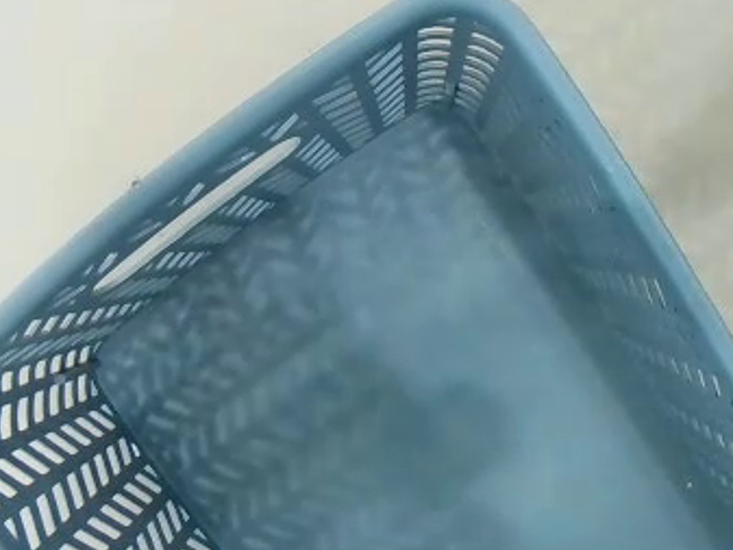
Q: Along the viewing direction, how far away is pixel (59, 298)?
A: 228 mm
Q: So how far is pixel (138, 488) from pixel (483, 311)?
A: 165 mm
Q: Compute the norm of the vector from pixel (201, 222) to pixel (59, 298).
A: 59 mm
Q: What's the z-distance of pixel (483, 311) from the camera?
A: 327 mm
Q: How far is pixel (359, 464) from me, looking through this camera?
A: 336 mm
